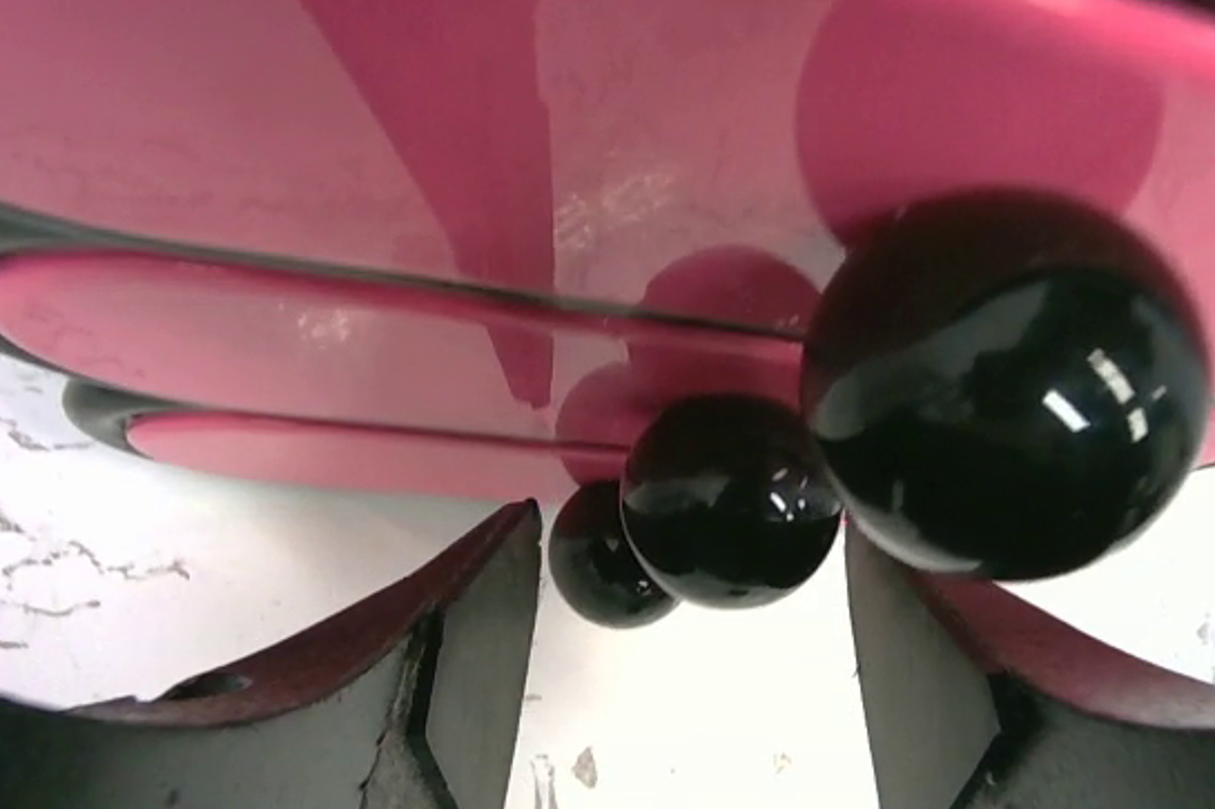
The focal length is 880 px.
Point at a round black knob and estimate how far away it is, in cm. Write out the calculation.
Pixel: (1008, 362)
Opposite edges: (803, 385), (1209, 385)
Size in the image = 1209 − 803 = 406 px
Actual size ≈ 2.9 cm
Distance from the camera = focal length × actual size ÷ size in the image = 880 × 2.9 ÷ 406 = 6.3 cm
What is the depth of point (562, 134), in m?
0.065
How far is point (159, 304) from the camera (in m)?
0.097
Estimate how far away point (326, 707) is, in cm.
6.7
